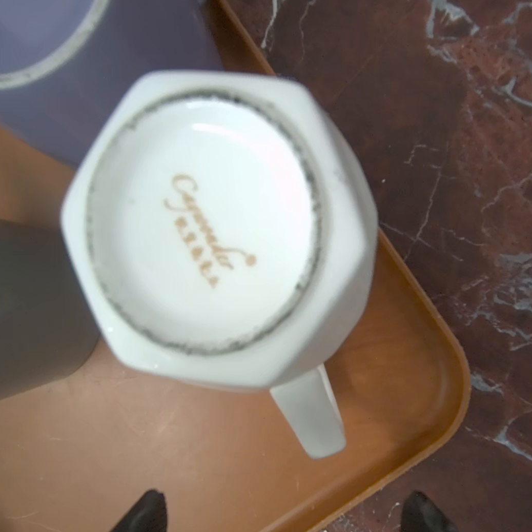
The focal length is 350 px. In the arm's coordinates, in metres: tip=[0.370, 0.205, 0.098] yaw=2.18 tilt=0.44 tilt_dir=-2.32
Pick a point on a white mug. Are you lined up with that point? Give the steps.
White mug: at (221, 213)
Spot straight below the gripper: (291, 405)
Error right in the image: about -0.007 m
Error up in the image: about 0.068 m
Image right, in the arm's axes = (cos(yaw), sin(yaw)) = (cos(2.18), sin(2.18)) = (-0.572, 0.820)
Image up, in the arm's axes = (-sin(yaw), cos(yaw)) = (-0.820, -0.572)
Move = error right * image right + error up * image up = -0.007 * (-0.572, 0.820) + 0.068 * (-0.820, -0.572) = (-0.052, -0.045) m
Goal = tip + move = (0.370, 0.205) + (-0.052, -0.045) = (0.318, 0.160) m
Distance to move = sqrt((-0.052)^2 + (-0.045)^2) = 0.069 m
Lined up (within 0.02 m)? 0.069 >= 0.02, so no
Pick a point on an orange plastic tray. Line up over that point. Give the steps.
Orange plastic tray: at (26, 474)
Spot straight below the gripper: (291, 405)
Error right in the image: about -0.151 m
Error up in the image: about -0.041 m
Image right, in the arm's axes = (cos(yaw), sin(yaw)) = (cos(2.18), sin(2.18)) = (-0.572, 0.820)
Image up, in the arm's axes = (-sin(yaw), cos(yaw)) = (-0.820, -0.572)
Move = error right * image right + error up * image up = -0.151 * (-0.572, 0.820) + (-0.041) * (-0.820, -0.572) = (0.120, -0.100) m
Goal = tip + move = (0.370, 0.205) + (0.120, -0.100) = (0.490, 0.105) m
Distance to move = sqrt(0.120^2 + (-0.100)^2) = 0.156 m
Already lined up (within 0.02 m)? 0.156 >= 0.02, so no
